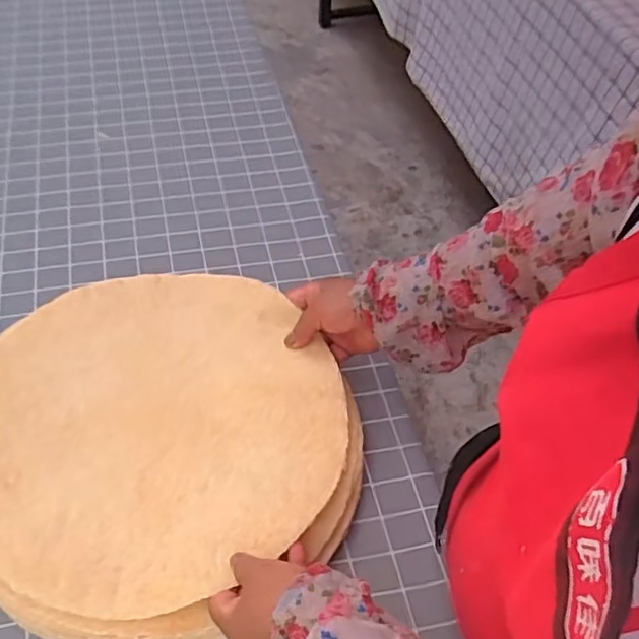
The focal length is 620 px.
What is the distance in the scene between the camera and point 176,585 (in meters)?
0.454

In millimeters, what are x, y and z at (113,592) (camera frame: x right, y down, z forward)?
(-163, 215, 452)

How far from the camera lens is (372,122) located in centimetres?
225.6

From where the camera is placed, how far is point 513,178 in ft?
4.805

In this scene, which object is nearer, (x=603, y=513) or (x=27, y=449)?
(x=603, y=513)

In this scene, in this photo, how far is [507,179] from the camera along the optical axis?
149.2 cm

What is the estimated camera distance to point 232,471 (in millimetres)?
534

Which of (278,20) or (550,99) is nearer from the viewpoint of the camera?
(550,99)

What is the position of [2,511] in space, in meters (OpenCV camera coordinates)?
(-0.268, 0.162, 0.491)

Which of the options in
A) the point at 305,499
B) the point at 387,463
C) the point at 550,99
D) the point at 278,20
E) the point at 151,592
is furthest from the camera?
the point at 278,20

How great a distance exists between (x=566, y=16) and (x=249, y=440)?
43.43 inches

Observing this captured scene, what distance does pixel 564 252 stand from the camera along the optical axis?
0.466m

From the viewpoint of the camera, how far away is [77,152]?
882mm

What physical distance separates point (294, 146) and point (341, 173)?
118.1 centimetres

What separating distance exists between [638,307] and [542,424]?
6.4cm

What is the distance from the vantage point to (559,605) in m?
0.224

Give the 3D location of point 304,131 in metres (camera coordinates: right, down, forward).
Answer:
(-0.056, -0.596, 2.161)

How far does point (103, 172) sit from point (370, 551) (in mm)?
615

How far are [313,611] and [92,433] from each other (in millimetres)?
293

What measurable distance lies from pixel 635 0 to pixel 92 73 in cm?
96.0

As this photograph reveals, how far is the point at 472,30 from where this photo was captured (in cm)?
155.1

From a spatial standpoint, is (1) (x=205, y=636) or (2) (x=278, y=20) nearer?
(1) (x=205, y=636)

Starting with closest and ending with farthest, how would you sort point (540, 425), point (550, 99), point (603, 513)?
point (603, 513) < point (540, 425) < point (550, 99)
